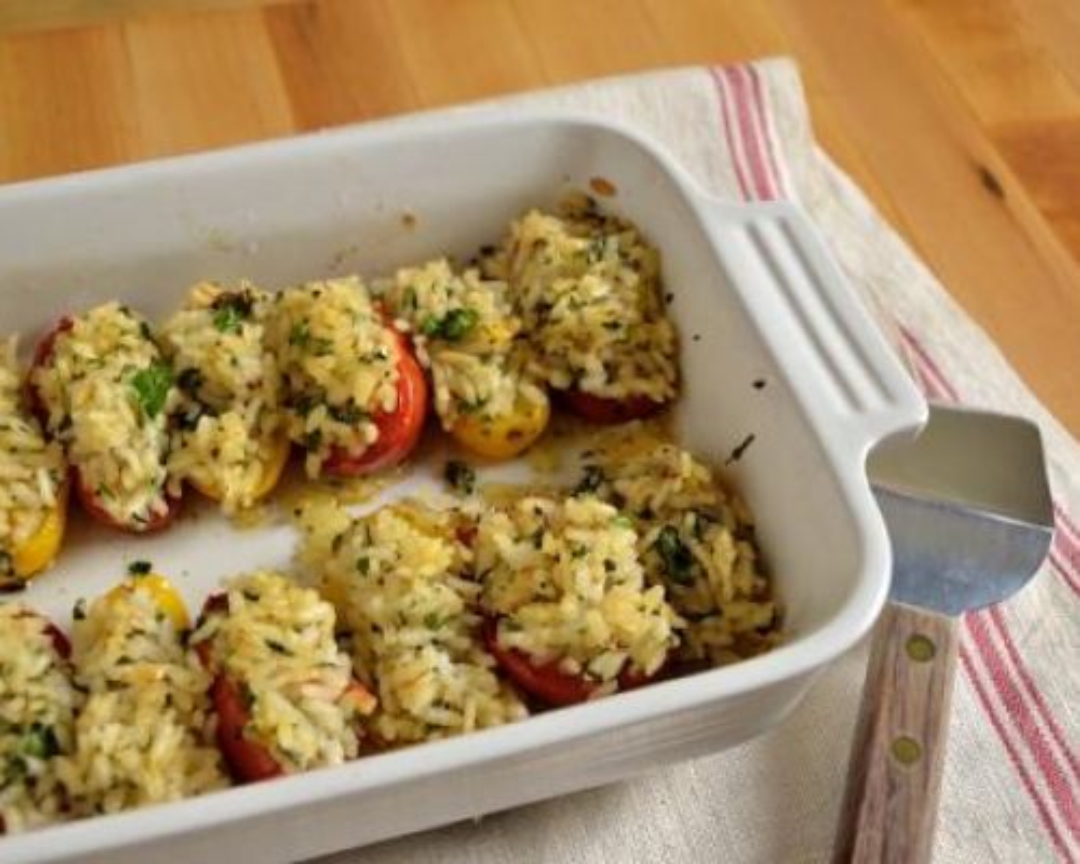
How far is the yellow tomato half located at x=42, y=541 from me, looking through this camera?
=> Somewhere near 647 millimetres.
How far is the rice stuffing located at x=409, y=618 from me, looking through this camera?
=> Somewhere near 608 millimetres.
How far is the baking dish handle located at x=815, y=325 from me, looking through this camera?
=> Somewhere near 641 millimetres.
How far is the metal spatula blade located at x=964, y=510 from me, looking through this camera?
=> Somewhere near 639 millimetres.
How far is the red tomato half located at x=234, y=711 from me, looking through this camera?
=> Somewhere near 583 millimetres.
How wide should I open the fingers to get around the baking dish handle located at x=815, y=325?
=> Maybe 28 millimetres.
